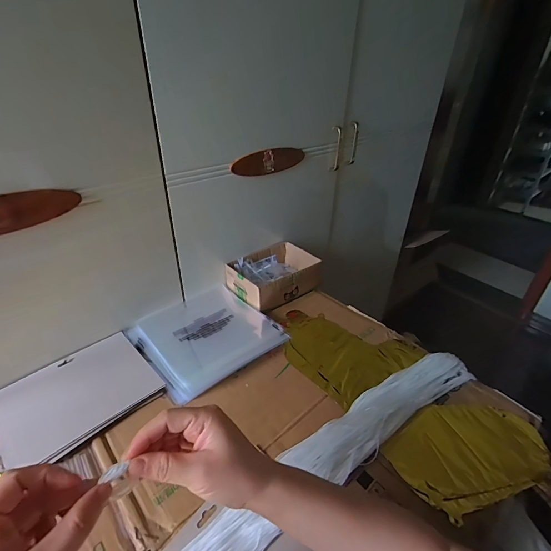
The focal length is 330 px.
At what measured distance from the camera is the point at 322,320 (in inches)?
27.06

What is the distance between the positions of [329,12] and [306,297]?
0.579m

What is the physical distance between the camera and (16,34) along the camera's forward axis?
1.772ft

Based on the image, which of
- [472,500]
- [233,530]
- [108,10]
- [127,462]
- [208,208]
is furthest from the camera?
[208,208]

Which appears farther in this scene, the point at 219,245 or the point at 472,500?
the point at 219,245

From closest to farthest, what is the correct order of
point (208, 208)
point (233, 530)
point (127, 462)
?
point (127, 462)
point (233, 530)
point (208, 208)

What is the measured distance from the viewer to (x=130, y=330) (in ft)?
2.035

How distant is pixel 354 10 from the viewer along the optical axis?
66.0 cm

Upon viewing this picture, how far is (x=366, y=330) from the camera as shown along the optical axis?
661mm

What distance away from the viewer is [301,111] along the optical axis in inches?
29.03

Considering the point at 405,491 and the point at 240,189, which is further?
the point at 240,189

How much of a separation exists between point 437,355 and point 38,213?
0.675 m

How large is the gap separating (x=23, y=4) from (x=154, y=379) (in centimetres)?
63.9

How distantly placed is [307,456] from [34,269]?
55.8 centimetres

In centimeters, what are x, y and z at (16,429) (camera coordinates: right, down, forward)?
(-36.8, 21.8, 46.7)

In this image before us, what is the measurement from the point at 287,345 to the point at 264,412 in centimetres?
14.5

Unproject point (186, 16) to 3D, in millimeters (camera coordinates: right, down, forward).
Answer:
(-149, -433, 550)

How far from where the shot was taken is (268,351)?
59.7 centimetres

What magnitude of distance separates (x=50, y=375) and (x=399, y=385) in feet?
1.856

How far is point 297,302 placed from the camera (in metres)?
0.736

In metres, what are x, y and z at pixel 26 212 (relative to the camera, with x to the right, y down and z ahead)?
(-0.327, -0.083, 0.432)

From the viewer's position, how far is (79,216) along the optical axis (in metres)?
0.614

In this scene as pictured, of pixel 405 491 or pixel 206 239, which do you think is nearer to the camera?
pixel 405 491
